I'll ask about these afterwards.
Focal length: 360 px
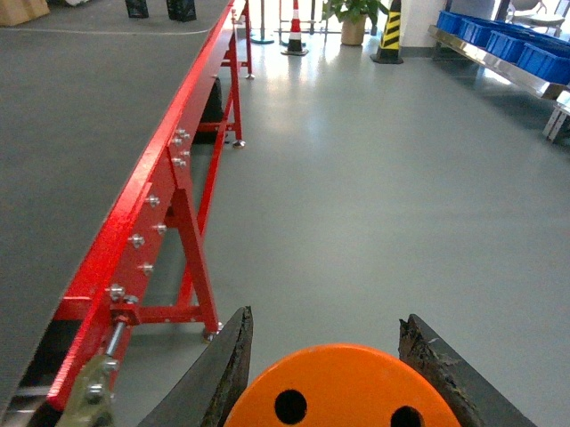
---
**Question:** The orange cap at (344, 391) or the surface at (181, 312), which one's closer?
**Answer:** orange cap at (344, 391)

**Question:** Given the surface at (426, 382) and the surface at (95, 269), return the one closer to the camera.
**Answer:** surface at (426, 382)

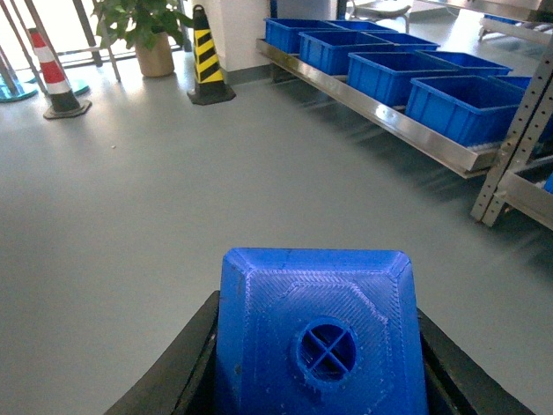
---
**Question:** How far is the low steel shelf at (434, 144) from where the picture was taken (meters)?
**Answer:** 1.497

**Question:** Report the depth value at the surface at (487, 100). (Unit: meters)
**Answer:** 1.744

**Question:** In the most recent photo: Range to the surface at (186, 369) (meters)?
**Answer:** 0.061

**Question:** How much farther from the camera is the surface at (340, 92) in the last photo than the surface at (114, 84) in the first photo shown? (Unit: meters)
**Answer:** 1.091

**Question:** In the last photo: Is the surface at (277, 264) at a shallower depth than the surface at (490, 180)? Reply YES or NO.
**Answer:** YES.

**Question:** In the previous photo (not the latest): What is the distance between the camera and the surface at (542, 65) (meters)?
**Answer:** 2.437

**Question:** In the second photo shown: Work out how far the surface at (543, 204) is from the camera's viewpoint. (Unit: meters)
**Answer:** 1.168

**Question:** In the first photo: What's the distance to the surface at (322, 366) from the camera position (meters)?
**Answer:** 0.066

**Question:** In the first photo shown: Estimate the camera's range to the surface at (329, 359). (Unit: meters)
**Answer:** 0.066

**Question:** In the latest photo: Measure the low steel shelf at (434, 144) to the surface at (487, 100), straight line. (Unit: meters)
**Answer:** 0.522

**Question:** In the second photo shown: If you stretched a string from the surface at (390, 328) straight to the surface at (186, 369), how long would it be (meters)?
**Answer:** 0.039

